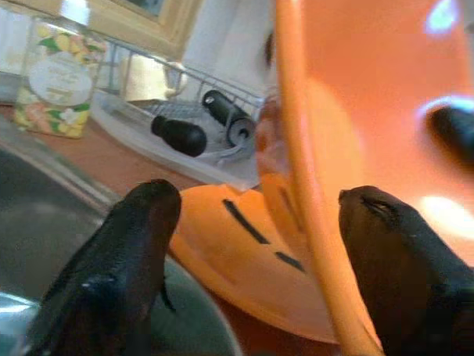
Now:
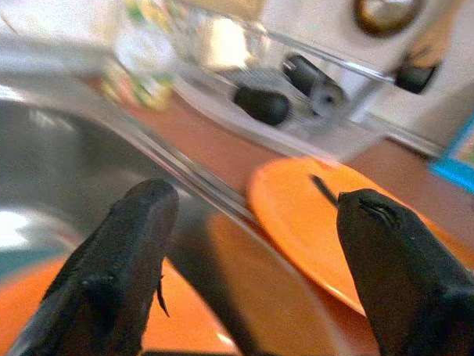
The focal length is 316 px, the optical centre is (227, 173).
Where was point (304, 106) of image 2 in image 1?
[222, 137]
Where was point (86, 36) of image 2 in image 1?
out of view
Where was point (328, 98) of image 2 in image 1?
[243, 130]
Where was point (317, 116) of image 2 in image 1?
[234, 146]
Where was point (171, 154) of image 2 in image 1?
[87, 182]
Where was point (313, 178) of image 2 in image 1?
[226, 202]
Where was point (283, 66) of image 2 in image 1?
[202, 101]
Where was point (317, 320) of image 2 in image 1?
[224, 328]
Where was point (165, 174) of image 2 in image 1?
[79, 201]
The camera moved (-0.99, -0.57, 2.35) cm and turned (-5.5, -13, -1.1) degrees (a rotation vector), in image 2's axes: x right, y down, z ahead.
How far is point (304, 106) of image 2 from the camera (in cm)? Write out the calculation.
Match in image 1: (222, 137)
Lens distortion: small
With the camera's turn undone = (222, 137) rotated by (5.5, 13, 1.1) degrees = (296, 105)
Disparity in x = 296 - 304 = -8 px, too small to triangulate
Estimated depth ≈ 51.4 cm
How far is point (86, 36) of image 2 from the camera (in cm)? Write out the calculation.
Match in image 1: out of view, so can't triangulate
Estimated depth ≈ 40.8 cm
